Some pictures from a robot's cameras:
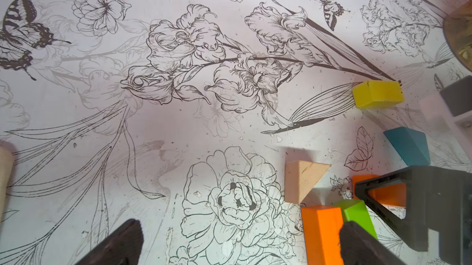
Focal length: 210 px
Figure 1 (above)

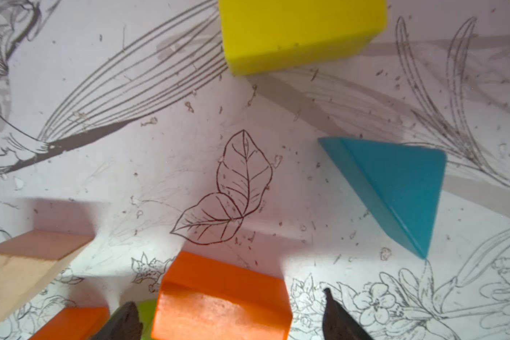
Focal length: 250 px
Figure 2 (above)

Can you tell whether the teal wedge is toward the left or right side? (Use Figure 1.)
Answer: right
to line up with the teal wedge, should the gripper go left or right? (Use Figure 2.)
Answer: right
